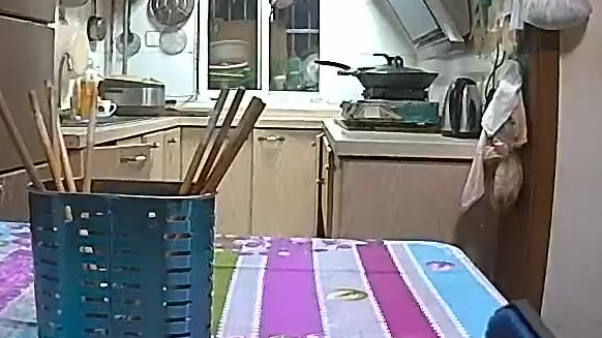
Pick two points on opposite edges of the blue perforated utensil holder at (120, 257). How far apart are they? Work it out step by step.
Real span ≈ 14.2 cm
Edge pixels: (34, 271), (211, 276)
Span in the image = √((211 - 34)² + (276 - 271)²) = 177 px
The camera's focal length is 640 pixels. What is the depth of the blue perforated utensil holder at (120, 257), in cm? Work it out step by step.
Depth = focal length × real span / span in the image = 640 × 14.2 / 177 = 51.3 cm
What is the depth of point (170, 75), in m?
3.859
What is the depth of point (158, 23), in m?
3.846
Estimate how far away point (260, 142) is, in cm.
339.4
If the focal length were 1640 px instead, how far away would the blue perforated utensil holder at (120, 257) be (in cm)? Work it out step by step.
Depth = focal length × real span / span in the image = 1640 × 14.2 / 177 = 131.6 cm
